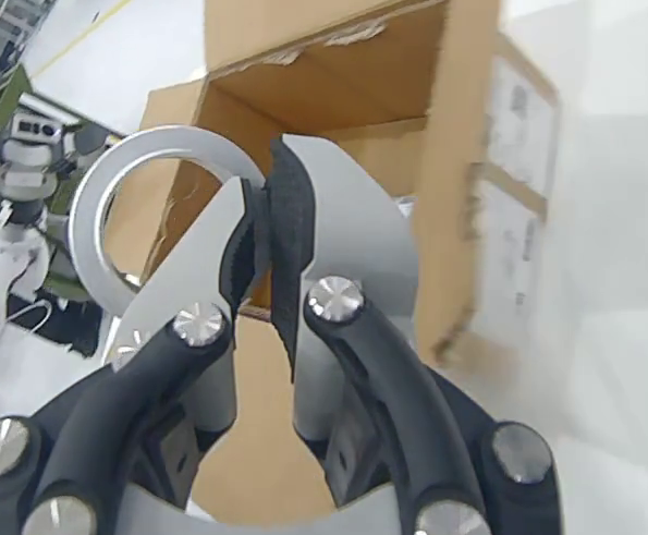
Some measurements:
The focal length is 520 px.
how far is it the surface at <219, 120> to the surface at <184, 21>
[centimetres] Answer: The real-world distance between the surface at <219, 120> and the surface at <184, 21> is approximately 263.6 cm.
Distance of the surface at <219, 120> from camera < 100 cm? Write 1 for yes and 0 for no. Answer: 1
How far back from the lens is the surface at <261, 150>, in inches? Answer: The surface at <261, 150> appears at a camera distance of 23.1 in.
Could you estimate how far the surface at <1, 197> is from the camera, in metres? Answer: The range from the camera to the surface at <1, 197> is 0.575 m.
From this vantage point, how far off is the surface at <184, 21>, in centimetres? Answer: The range from the camera to the surface at <184, 21> is 275.8 cm.
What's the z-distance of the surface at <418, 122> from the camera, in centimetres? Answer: The surface at <418, 122> appears at a camera distance of 51.6 cm.
